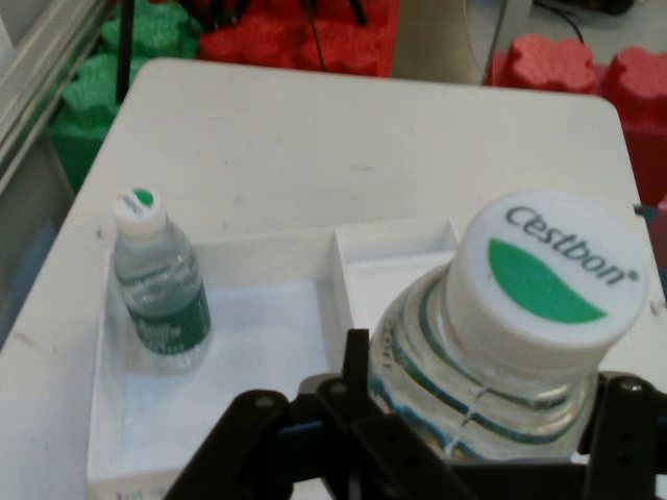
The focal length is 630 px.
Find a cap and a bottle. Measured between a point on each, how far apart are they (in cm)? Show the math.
Cap: pixel (140, 216), depth ≈ 40.2 cm
Bottle: pixel (156, 268), depth ≈ 43.5 cm
Gap across the image ≈ 3.4 cm
Depth gap = 43.5 − 40.2 = 3.3 cm
Straight-line distance = √(gap across the image² + depth gap²) = √(3.4² + 3.3²) = 4.7 cm
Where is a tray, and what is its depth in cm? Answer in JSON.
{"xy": [288, 292], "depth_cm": 59.7}
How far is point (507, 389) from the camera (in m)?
0.126
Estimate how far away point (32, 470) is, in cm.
49.1
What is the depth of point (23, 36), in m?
0.870
